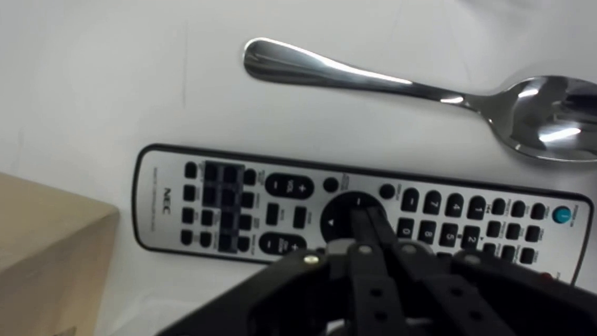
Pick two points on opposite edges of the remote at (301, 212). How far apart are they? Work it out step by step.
Real span ≈ 20.9 cm
Edges: (132, 195), (586, 242)
Span in pixels = sqrt((586 - 132)^2 + (242 - 195)^2) = 456 px
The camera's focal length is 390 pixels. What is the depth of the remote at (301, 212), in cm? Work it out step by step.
Distance = focal length * real span / span in pixels = 390 * 20.9 / 456 = 17.9 cm
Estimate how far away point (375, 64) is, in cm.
17.0
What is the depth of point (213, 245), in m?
0.179
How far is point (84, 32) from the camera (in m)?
0.171
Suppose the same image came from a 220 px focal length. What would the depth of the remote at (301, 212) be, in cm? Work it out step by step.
Distance = focal length * real span / span in pixels = 220 * 20.9 / 456 = 10.1 cm
